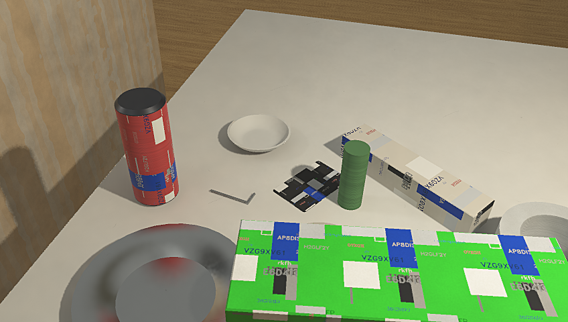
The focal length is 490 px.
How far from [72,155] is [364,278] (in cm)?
81.3

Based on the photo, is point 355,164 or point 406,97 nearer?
point 355,164

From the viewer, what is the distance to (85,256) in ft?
1.706

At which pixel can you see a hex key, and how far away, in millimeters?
(233, 197), 592 millimeters

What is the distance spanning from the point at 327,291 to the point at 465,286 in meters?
0.067

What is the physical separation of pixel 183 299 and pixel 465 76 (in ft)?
2.029

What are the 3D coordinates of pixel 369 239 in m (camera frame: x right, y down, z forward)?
(0.045, 0.041, 0.259)

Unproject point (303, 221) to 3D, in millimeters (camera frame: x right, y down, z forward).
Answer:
(22, 69, 568)

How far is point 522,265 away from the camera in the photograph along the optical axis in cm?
24.8

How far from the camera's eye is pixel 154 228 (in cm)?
53.2

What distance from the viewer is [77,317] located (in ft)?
1.460

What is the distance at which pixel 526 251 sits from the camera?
255 millimetres

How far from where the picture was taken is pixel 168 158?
1.806 ft

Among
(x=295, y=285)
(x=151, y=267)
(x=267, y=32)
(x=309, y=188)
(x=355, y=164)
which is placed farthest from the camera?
(x=267, y=32)

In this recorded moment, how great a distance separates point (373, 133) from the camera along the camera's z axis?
64.4 centimetres

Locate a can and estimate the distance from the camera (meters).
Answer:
(147, 145), 0.522 meters

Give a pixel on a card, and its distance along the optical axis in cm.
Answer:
(309, 186), 61.5 cm

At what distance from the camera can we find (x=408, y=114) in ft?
2.460

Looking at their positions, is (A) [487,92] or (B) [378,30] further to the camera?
(B) [378,30]

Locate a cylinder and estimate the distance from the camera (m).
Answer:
(353, 174), 0.550 m

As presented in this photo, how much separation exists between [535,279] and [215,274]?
32.7 cm
